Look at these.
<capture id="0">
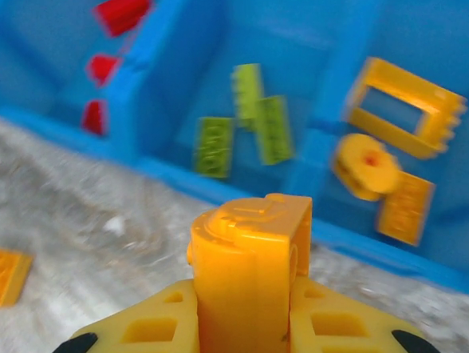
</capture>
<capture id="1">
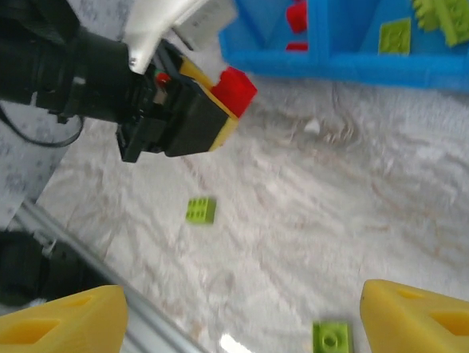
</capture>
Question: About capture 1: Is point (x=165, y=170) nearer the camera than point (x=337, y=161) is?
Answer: no

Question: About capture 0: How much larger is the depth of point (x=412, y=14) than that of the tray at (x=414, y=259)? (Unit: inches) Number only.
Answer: 1.5

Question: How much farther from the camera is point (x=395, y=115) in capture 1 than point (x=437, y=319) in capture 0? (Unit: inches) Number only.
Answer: 2.5

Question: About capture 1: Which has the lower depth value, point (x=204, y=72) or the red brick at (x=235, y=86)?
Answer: red brick at (x=235, y=86)

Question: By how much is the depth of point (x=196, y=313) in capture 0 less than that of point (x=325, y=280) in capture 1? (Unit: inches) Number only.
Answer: 9.4

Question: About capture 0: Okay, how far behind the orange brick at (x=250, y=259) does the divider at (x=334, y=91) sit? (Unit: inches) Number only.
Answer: 6.1

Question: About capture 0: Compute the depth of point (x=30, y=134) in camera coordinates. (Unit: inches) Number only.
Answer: 13.9

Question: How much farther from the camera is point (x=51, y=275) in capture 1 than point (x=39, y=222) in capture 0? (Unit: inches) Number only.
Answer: 4.3

